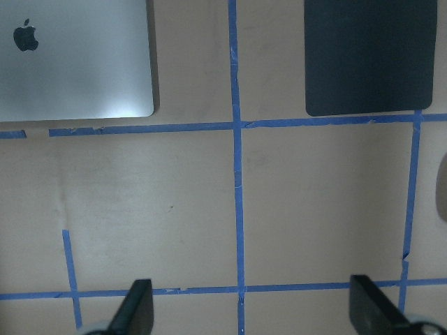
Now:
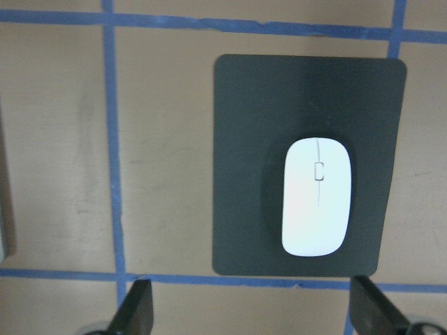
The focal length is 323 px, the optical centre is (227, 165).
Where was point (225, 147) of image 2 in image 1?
[312, 11]
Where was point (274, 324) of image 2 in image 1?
[355, 156]
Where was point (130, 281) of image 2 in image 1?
[244, 128]
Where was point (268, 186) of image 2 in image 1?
[345, 39]
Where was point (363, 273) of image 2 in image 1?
[421, 105]
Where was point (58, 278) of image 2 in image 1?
[190, 129]
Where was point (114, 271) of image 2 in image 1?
[231, 120]
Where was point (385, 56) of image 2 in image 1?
out of view
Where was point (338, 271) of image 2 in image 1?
[402, 105]
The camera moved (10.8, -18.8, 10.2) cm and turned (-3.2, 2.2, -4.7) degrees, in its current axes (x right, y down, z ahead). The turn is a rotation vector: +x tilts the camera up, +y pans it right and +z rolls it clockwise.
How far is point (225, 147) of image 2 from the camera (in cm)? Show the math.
In image 1: (312, 11)
Lens distortion: small
With the camera's turn undone = (312, 11) rotated by (3.2, -2.2, 4.7) degrees = (314, -3)
Disparity in y = -3 - 147 = -150 px
Pixels from centre = -3 - 165 = -168 px
Depth = (focal length * move down - pixels from centre * move ahead) / disparity = (323 * (-18.8) - (-168) * 10.2) / (-150) = (-6072.4 - (-1713.6)) / (-150) = -4358.8 / (-150) = 29.1 cm
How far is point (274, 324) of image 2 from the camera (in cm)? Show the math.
In image 1: (355, 156)
Lens distortion: small
With the camera's turn undone = (355, 156) rotated by (3.2, -2.2, 4.7) degrees = (342, 148)
Disparity in y = 148 - 324 = -176 px
Pixels from centre = 148 - 165 = -17 px
Depth = (focal length * move down - pixels from centre * move ahead) / disparity = (323 * (-18.8) - (-17) * 10.2) / (-176) = (-6072.4 - (-173.4)) / (-176) = -5899 / (-176) = 33.5 cm
